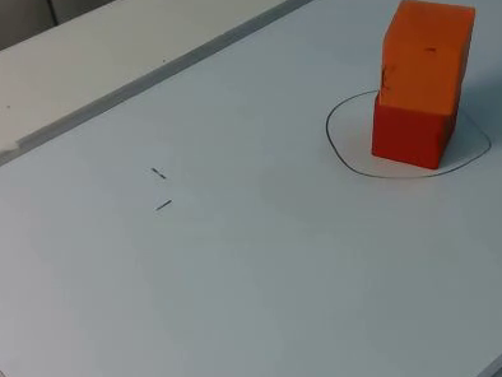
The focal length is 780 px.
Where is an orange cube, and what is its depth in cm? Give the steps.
Location: (430, 56)
Endpoints: (405, 164), (434, 2)
Span in the image = √((434 − 405)² + (164 − 2)²) = 165 px
Physical span ≈ 11.2 cm
Distance from the camera = focal length × physical span / span in the image = 780 × 11.2 / 165 = 52.9 cm
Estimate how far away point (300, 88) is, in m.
0.64
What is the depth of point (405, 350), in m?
0.47
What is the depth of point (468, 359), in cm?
46.0
